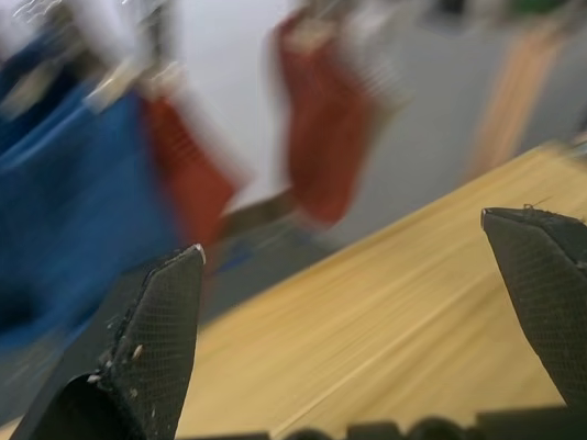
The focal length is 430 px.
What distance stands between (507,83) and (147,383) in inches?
23.58

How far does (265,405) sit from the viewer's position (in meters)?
0.277

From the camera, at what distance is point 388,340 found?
0.324 meters

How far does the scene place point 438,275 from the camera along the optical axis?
37.9 centimetres

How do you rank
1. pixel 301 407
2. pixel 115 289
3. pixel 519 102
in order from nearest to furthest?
1. pixel 115 289
2. pixel 301 407
3. pixel 519 102

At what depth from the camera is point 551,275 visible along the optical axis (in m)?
0.075

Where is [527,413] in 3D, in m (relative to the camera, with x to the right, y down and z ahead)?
(0.029, 0.024, 0.051)

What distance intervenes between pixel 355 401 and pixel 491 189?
0.313 metres

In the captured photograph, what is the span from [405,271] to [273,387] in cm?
16.0

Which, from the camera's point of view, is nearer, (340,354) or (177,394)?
(177,394)

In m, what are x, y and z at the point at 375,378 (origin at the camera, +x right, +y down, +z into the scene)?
(0.057, 0.110, 0.300)

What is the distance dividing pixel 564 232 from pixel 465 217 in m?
0.390

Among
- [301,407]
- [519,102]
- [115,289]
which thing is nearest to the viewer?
[115,289]

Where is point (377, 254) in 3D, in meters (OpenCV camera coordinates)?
(0.076, 0.031, 0.390)

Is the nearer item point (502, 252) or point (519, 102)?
point (502, 252)

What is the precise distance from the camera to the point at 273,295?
34.3cm

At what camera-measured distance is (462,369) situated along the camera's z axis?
0.313 metres

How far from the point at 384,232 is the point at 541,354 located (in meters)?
0.334

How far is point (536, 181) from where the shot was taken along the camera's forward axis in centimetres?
50.1

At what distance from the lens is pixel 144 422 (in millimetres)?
68

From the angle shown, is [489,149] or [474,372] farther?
[489,149]

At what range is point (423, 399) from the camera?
0.959 feet
